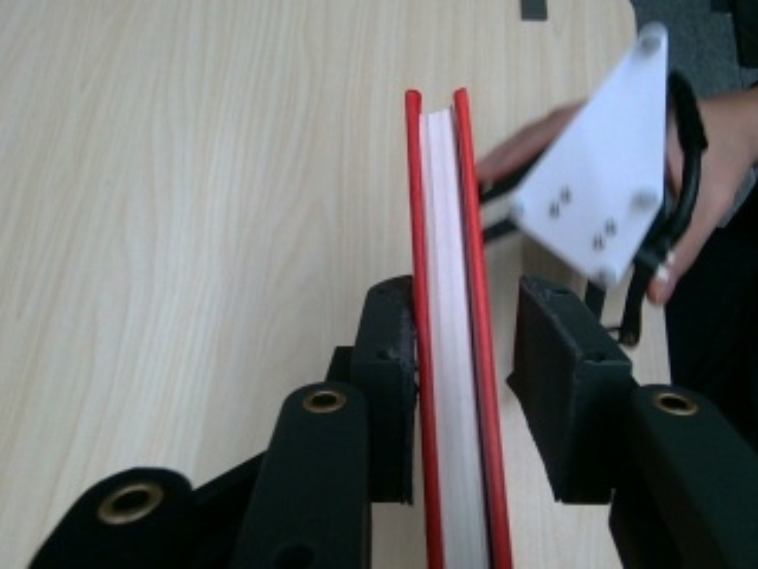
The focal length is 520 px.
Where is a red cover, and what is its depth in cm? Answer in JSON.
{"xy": [496, 508], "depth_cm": 8.3}
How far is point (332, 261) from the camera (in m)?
0.347
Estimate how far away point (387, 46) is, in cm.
40.4
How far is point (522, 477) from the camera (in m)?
0.305
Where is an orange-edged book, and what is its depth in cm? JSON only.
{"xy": [458, 392], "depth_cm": 9.1}
